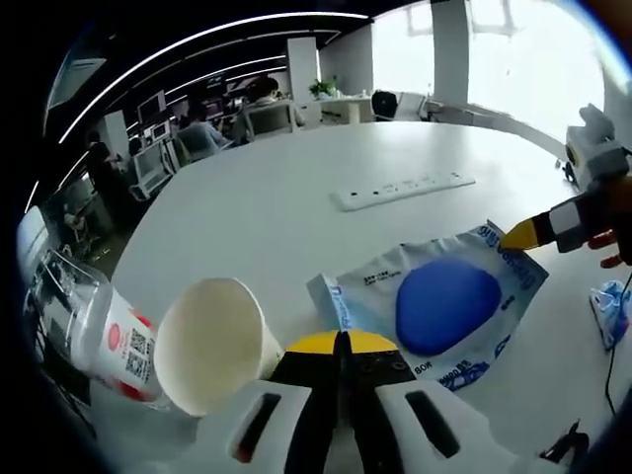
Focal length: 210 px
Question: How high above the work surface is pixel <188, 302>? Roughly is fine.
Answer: 3 inches

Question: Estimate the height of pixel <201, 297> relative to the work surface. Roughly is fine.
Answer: 3 inches

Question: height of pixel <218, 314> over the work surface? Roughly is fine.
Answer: 3 inches

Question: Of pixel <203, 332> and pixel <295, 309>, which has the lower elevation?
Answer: pixel <295, 309>

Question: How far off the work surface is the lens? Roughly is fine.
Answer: 6 inches

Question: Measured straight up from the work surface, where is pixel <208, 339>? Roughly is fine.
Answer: 3 inches

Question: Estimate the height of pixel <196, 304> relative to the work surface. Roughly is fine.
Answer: 3 inches

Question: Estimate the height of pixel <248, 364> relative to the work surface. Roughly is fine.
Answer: 3 inches

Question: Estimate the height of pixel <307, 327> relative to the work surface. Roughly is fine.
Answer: 0 inches

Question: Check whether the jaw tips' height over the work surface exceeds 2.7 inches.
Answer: no

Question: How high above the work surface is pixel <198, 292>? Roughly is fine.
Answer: 3 inches

